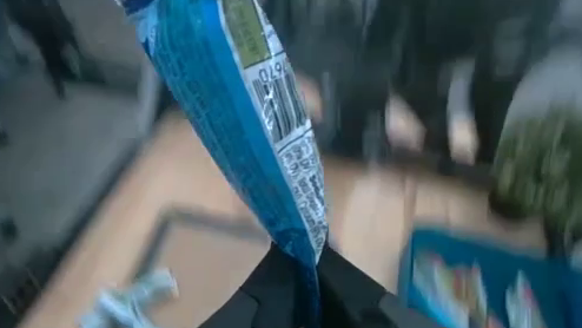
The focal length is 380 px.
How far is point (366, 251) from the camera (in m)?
0.593
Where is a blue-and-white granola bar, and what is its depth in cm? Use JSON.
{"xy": [245, 94], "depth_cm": 7.5}
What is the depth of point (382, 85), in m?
0.633
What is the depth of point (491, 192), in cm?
66.5
